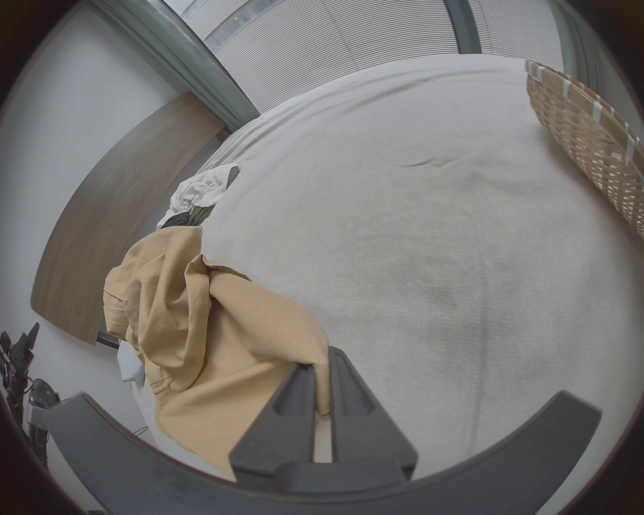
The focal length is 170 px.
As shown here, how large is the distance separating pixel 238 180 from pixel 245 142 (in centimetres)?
34.6

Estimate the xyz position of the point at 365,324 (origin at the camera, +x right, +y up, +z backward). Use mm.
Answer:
(28, -43, -106)

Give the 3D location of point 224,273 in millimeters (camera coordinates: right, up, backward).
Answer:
(-92, -14, -152)

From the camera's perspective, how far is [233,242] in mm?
231

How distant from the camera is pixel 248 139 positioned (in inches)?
22.15

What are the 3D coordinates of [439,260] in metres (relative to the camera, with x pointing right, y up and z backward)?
(0.077, -0.001, -0.100)

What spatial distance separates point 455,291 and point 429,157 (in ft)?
0.44

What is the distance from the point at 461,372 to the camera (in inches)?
2.61

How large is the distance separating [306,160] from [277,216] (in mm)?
107

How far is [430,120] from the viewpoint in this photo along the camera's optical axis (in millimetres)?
166

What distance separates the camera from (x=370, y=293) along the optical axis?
0.373 feet

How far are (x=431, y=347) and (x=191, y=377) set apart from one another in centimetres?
19.8

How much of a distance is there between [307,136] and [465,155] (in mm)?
270

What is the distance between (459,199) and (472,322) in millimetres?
90

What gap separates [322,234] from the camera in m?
0.16

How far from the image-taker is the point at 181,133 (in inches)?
28.08

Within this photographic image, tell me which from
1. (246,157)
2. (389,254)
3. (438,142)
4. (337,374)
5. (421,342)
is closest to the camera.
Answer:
(337,374)

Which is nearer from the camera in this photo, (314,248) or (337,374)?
(337,374)

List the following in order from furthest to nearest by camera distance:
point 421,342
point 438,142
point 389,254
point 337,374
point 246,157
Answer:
1. point 246,157
2. point 438,142
3. point 389,254
4. point 421,342
5. point 337,374

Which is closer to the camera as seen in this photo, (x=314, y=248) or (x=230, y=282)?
(x=230, y=282)

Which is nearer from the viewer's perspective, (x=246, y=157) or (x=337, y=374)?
(x=337, y=374)

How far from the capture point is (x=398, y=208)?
0.13 metres

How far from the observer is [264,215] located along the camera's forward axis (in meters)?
0.22
